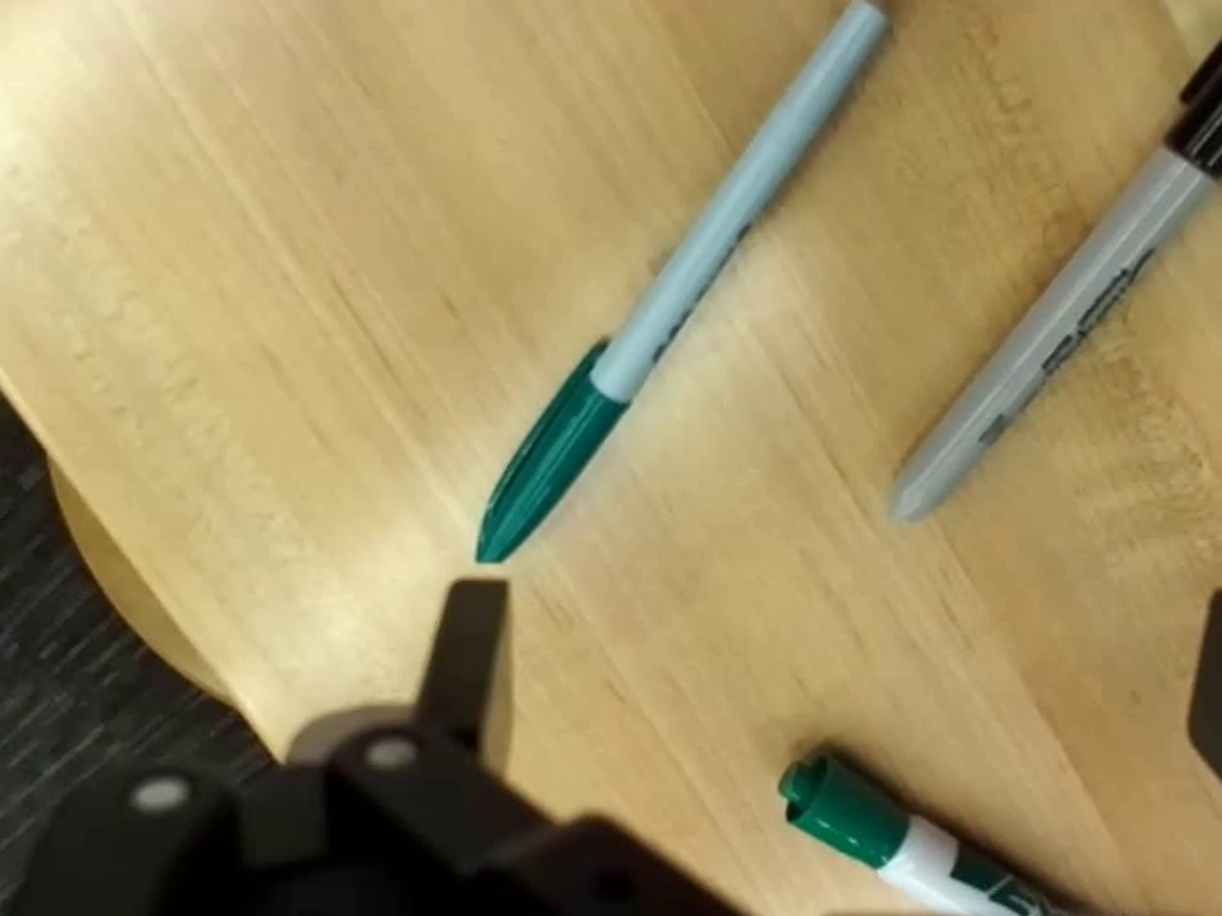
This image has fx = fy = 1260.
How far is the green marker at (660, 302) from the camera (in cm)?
26.0
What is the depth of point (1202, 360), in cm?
24.3
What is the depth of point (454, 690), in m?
0.126
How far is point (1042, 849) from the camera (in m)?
0.296
